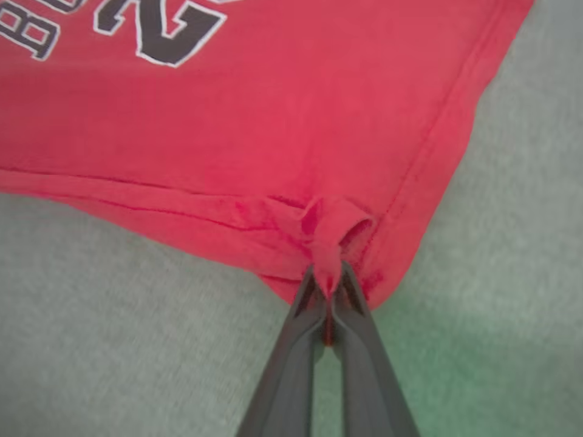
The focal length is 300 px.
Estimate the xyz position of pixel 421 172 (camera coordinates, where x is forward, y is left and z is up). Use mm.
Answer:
(123, -55, 19)

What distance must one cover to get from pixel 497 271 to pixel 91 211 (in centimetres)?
18.5

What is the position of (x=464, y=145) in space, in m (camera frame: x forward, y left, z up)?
(0.127, -0.077, 0.033)

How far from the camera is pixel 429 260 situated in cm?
12.2

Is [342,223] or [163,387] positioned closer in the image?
[342,223]

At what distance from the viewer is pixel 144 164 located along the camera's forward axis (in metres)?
0.147

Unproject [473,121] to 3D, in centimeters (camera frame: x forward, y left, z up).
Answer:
(12.9, -8.3, 4.5)

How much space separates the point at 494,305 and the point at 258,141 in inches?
4.87

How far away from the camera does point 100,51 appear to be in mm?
168

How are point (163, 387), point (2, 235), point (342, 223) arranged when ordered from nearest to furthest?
point (342, 223), point (163, 387), point (2, 235)

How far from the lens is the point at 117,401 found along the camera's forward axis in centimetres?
13.9

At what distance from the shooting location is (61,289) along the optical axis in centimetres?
15.6

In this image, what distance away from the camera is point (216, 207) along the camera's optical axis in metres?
0.133

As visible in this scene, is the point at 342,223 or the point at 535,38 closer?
the point at 342,223

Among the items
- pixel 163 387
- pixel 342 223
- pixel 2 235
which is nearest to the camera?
pixel 342 223

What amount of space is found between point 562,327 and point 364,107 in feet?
0.406

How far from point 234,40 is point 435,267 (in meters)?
0.148

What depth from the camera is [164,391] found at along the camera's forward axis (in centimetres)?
13.5

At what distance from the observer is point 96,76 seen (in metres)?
0.162

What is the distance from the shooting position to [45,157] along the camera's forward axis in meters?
0.159

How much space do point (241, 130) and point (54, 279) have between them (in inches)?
4.74

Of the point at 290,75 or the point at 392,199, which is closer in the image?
the point at 392,199

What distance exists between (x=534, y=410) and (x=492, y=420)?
0.055 ft
